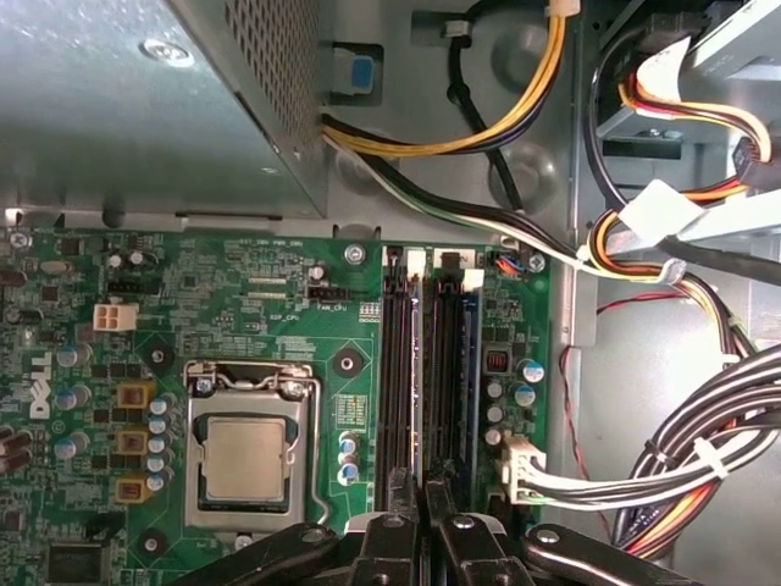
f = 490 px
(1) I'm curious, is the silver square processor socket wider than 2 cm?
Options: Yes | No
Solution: Yes
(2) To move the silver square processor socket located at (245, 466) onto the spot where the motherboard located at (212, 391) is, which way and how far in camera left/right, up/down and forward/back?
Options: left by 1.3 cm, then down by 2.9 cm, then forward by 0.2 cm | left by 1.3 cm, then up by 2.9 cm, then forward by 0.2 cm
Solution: left by 1.3 cm, then up by 2.9 cm, then forward by 0.2 cm
